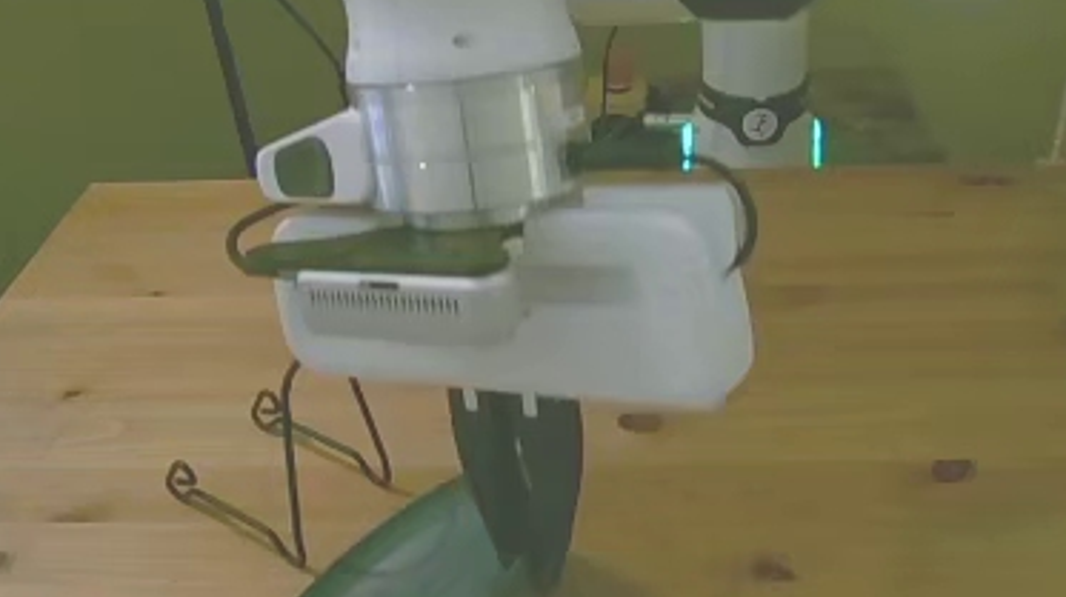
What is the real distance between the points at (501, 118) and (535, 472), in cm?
14.7
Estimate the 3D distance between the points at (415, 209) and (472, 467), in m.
0.123
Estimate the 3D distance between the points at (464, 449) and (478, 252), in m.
0.090
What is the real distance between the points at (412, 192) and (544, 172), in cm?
4.6
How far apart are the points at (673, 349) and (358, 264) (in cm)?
13.9
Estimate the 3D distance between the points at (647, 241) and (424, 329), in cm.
10.9
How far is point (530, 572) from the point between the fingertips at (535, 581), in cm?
1.7
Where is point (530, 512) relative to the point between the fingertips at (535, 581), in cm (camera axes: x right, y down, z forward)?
-0.1, -3.5, -2.5
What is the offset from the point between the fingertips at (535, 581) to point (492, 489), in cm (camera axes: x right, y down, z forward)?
-1.7, -4.3, -1.9
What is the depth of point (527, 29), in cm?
37.7
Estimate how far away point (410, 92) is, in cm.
37.4
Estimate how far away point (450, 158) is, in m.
0.378
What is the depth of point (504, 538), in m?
0.458
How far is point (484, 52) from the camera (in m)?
0.370
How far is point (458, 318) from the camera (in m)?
0.426
